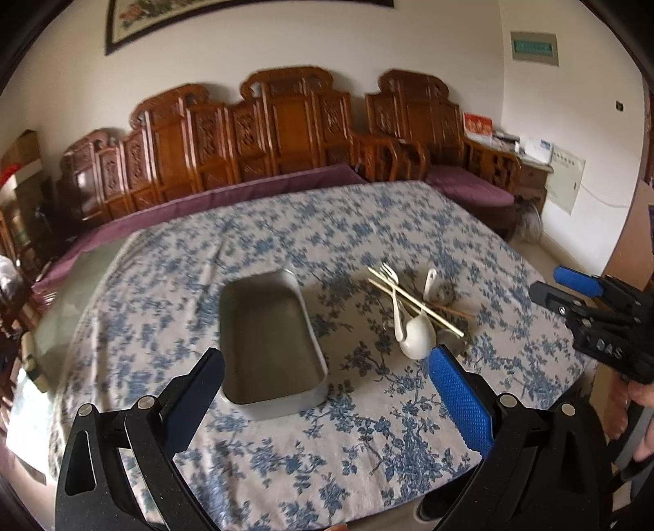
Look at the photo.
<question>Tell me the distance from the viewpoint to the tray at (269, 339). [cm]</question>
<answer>35.2 centimeters</answer>
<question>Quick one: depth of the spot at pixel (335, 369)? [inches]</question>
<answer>12.4 inches</answer>
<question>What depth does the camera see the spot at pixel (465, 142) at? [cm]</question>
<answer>132.9 centimeters</answer>
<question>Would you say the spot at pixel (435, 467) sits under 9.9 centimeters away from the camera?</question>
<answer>no</answer>
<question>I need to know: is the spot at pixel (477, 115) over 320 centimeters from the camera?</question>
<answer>no</answer>
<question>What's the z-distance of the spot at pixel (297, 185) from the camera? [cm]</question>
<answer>112.9 centimeters</answer>
